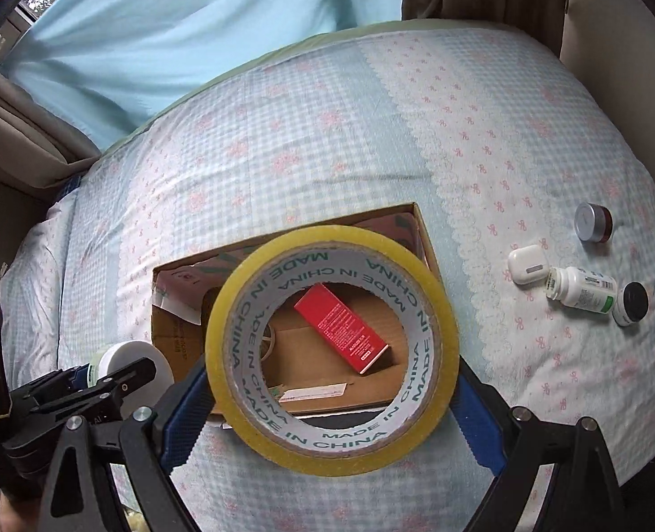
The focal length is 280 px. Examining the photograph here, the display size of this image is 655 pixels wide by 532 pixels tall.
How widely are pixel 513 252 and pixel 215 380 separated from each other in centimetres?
33.4

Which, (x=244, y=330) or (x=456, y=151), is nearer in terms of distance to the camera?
(x=244, y=330)

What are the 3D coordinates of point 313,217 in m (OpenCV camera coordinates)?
(-0.019, -0.066, 0.369)

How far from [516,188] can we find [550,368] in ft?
0.794

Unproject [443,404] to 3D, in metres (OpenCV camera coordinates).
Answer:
(0.042, 0.049, 0.083)

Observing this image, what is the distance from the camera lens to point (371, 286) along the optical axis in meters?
0.111

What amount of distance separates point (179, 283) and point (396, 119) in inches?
15.60

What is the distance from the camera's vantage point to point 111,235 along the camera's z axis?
501 millimetres

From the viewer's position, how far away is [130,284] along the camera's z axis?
436mm

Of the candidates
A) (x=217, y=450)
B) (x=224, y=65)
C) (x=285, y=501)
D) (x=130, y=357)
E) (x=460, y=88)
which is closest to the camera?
(x=130, y=357)

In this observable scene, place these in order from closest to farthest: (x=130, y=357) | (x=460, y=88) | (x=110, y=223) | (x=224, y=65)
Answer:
(x=130, y=357) < (x=460, y=88) < (x=110, y=223) < (x=224, y=65)

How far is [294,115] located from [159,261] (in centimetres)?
35.1

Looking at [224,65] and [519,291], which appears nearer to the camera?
[519,291]

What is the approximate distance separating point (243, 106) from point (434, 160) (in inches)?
15.29

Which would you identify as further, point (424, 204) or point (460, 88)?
point (460, 88)

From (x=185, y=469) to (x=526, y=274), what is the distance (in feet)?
1.870

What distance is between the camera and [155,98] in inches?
28.99

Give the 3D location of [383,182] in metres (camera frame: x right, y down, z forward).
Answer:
(0.075, -0.114, 0.356)

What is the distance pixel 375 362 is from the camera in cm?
28.8

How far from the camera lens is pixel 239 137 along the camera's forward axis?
17.76 inches

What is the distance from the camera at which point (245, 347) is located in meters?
0.098

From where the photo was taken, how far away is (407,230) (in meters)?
0.274

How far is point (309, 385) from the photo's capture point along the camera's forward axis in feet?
0.939
